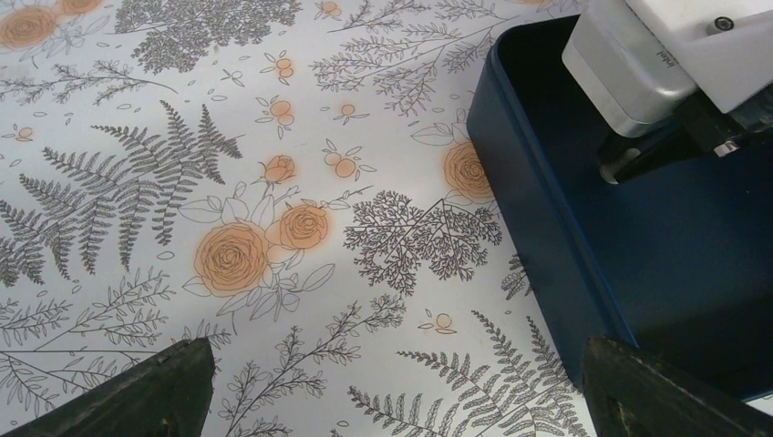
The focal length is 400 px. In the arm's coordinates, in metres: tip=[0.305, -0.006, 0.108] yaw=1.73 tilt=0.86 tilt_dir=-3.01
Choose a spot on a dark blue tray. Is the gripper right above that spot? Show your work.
Dark blue tray: at (645, 250)
Where the gripper would land: (391, 377)
Error right in the picture ~ 0.140 m
Error up in the picture ~ 0.063 m
Picture right, in the arm's axes = (cos(yaw), sin(yaw)) = (cos(1.73), sin(1.73)) = (-0.159, 0.987)
Picture up, in the arm's axes = (-sin(yaw), cos(yaw)) = (-0.987, -0.159)
Move = error right * picture right + error up * picture up = 0.140 * (-0.159, 0.987) + 0.063 * (-0.987, -0.159) = (-0.084, 0.128) m
New position = tip + move = (0.305, -0.006) + (-0.084, 0.128) = (0.221, 0.122) m
Distance to move = sqrt((-0.084)**2 + 0.128**2) = 0.153 m
Lined up (within 0.02 m)? 0.153 >= 0.02, so no
